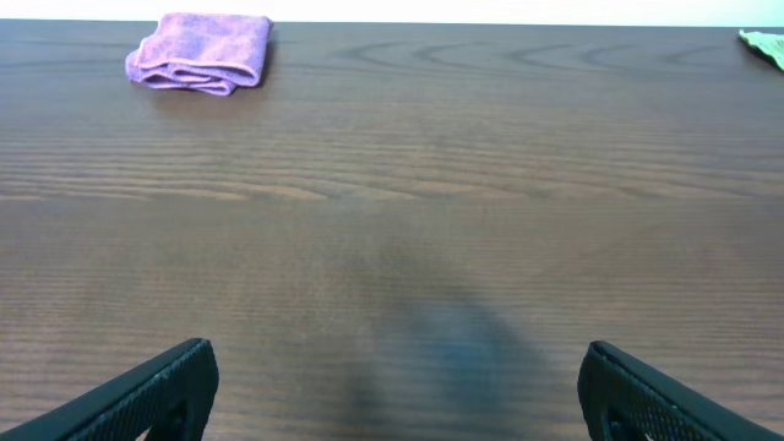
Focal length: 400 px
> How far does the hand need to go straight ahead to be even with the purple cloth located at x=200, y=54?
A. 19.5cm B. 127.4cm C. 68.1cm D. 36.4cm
D
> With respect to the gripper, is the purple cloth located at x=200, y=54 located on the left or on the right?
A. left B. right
A
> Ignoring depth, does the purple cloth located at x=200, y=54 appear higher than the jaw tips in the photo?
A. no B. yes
B
